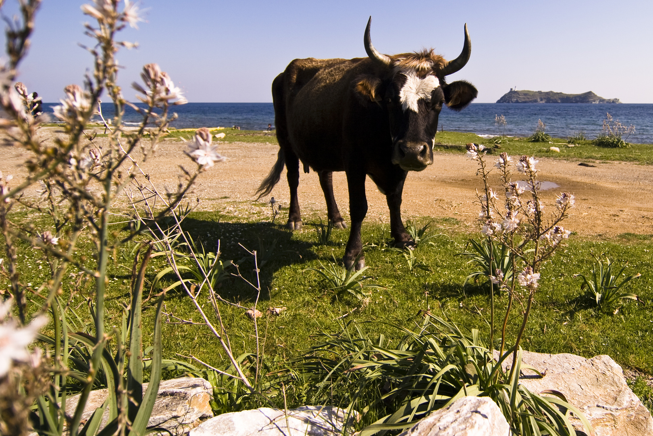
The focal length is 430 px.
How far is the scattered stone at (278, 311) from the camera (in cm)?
432.4
